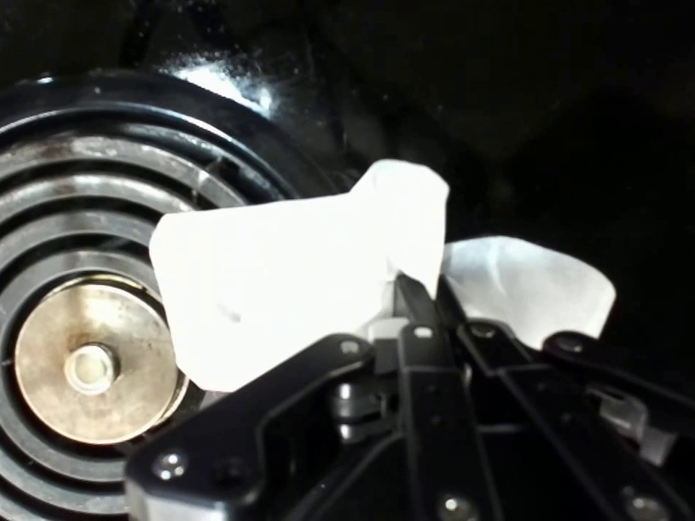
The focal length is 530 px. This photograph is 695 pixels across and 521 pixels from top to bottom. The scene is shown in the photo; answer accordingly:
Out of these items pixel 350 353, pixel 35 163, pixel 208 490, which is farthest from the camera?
pixel 35 163

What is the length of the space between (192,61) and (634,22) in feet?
0.465

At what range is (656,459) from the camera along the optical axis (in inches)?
4.15

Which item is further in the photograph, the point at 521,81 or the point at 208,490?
the point at 521,81

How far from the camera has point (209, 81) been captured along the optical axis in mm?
173

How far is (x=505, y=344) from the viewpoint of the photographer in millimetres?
124

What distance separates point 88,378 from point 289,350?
0.065 metres

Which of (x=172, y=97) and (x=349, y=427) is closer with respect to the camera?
(x=349, y=427)

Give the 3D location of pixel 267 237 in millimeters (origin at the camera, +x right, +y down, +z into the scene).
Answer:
(-26, -7, 172)

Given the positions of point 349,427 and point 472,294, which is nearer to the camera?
point 349,427

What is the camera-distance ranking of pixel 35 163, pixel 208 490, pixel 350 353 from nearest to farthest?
1. pixel 208 490
2. pixel 350 353
3. pixel 35 163

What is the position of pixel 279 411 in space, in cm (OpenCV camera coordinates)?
(-1.3, 2.8, 9.7)

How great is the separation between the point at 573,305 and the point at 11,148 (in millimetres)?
185

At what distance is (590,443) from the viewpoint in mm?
83

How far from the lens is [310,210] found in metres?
0.172

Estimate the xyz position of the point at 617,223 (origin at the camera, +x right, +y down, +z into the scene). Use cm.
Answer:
(8.9, -1.2, 17.8)

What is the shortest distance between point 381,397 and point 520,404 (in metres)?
0.036

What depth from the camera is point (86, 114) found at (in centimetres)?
16.9

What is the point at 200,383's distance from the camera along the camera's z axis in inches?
6.72

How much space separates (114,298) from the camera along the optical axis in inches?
6.61

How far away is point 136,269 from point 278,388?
0.281ft

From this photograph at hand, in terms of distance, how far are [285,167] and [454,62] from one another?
0.064 metres

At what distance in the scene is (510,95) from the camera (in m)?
0.174
